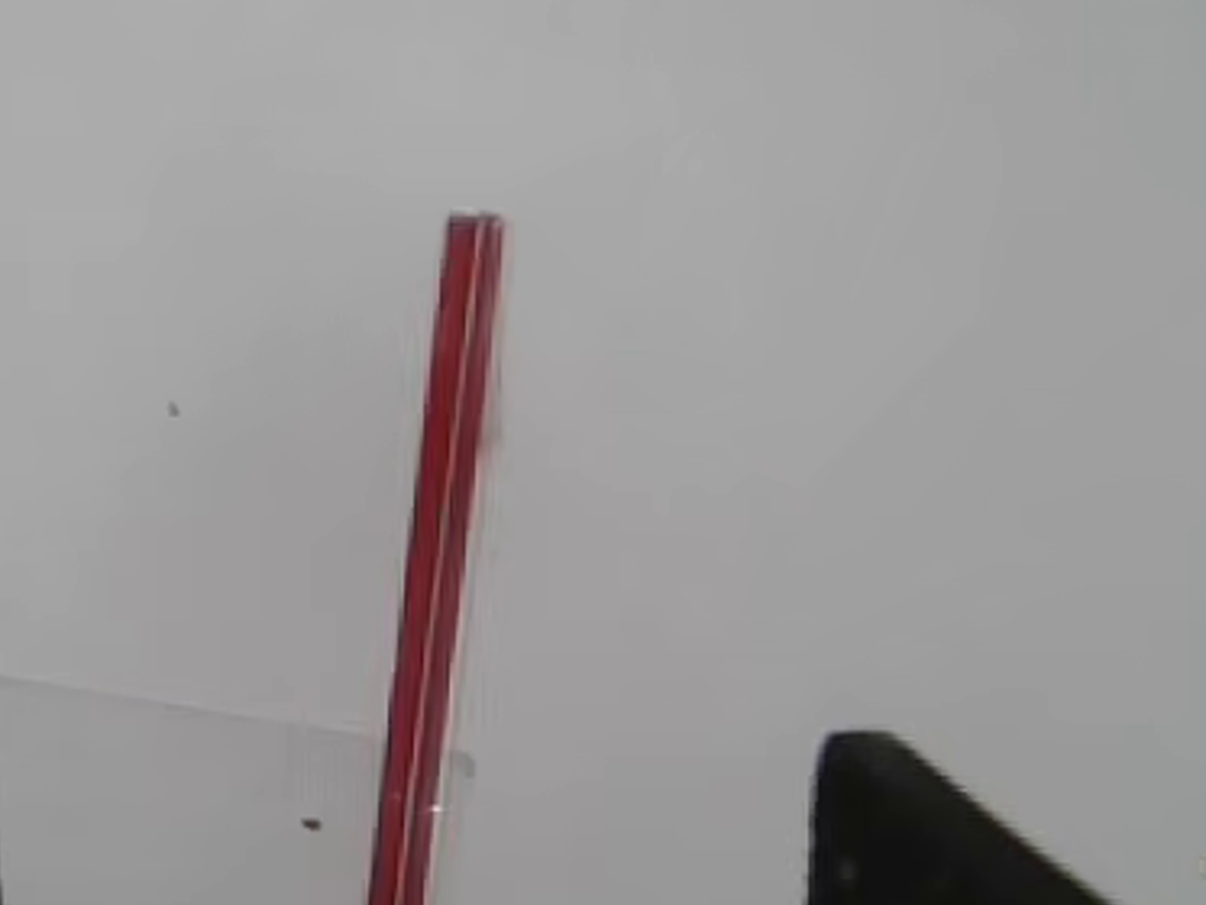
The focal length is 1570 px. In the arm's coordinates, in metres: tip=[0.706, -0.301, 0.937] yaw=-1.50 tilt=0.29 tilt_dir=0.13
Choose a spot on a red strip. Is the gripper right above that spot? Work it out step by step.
Red strip: at (425, 725)
Spot straight below the gripper: (411, 516)
Offset right in the picture ~ 0.003 m
Offset up in the picture ~ -0.039 m
Picture right, in the arm's axes = (cos(yaw), sin(yaw)) = (cos(-1.50), sin(-1.50)) = (0.071, -0.997)
Picture up, in the arm's axes = (-sin(yaw), cos(yaw)) = (0.997, 0.071)
Move = offset right * picture right + offset up * picture up = 0.003 * (0.071, -0.997) + (-0.039) * (0.997, 0.071) = (-0.039, -0.006) m
Target = tip + move = (0.706, -0.301) + (-0.039, -0.006) = (0.667, -0.307) m
Distance to move = sqrt((-0.039)**2 + (-0.006)**2) = 0.039 m
Lined up (within 0.02 m)? 0.039 >= 0.02, so no
